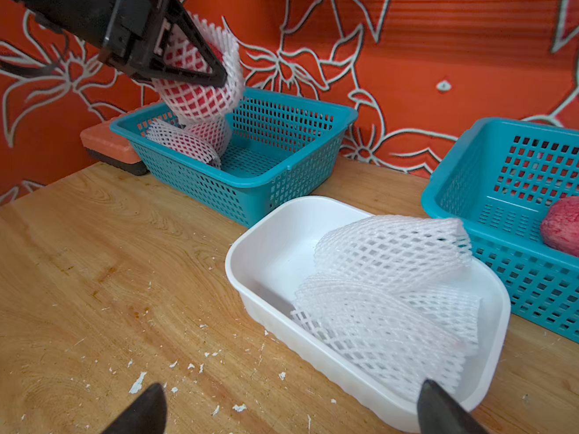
For the TCP to aim directly at the netted apple seen at (x=200, y=95), the required in-plane correction is 0.101 metres left and 0.066 metres up.
Only counting the approach direction, the netted apple seen at (x=200, y=95) is forward of the fingertip plane by 0.274 metres.
